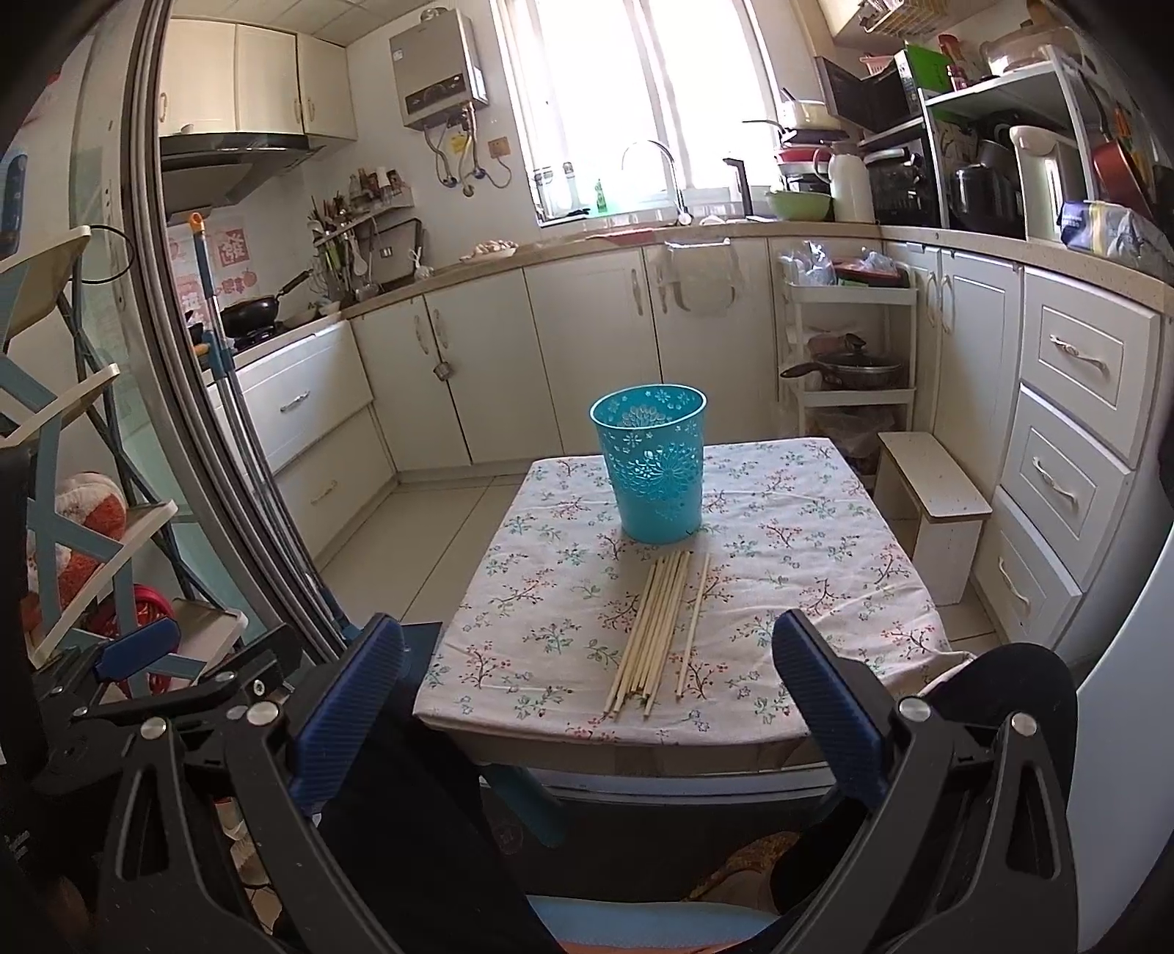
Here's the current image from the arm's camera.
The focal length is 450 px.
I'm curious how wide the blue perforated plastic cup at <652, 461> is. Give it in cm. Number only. 11.2
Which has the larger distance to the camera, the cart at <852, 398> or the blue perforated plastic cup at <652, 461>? cart
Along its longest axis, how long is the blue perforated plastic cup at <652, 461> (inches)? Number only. 7.8
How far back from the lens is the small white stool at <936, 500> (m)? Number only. 0.715
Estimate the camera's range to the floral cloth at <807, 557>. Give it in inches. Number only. 18.0
